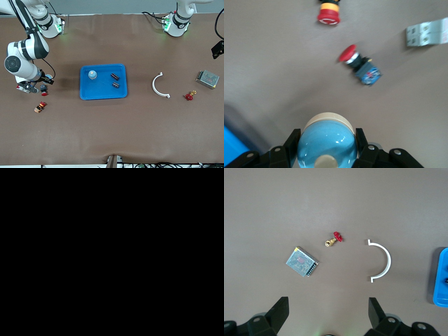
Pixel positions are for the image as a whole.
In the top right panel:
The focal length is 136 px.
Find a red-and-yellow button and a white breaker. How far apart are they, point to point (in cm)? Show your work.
Red-and-yellow button: at (328, 12), depth ≈ 20.9 cm
White breaker: at (426, 33), depth ≈ 22.1 cm
Gap in the image plane ≈ 16.4 cm
Depth gap = 22.1 − 20.9 = 1.2 cm
Distance = √(gap in the image plane² + depth gap²) = √(16.4² + 1.2²) = 16.4 cm
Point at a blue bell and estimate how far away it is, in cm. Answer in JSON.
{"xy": [327, 141], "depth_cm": 11.3}
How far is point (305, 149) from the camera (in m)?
0.115
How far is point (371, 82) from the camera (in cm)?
25.0
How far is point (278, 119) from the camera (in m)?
0.278
